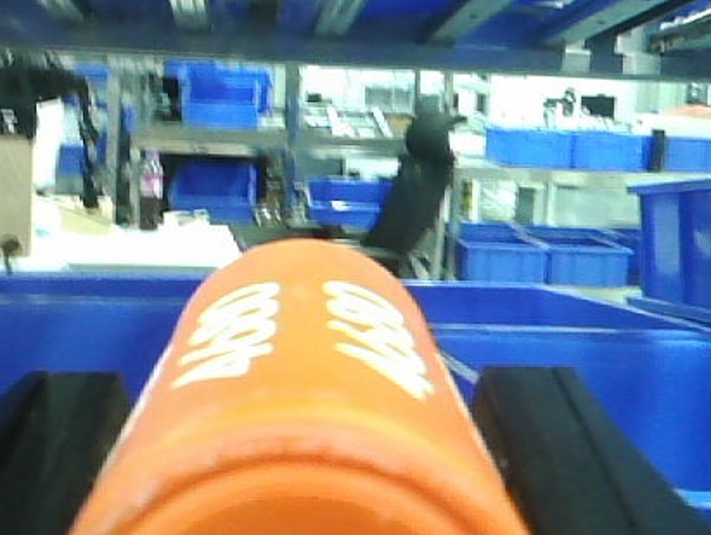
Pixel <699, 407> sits 29 inches from the camera.
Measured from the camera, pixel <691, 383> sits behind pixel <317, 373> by 26 inches.
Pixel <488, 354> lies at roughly 29 inches from the camera.
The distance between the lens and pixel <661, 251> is 43 inches.
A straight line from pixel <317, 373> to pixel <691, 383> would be 28 inches long.
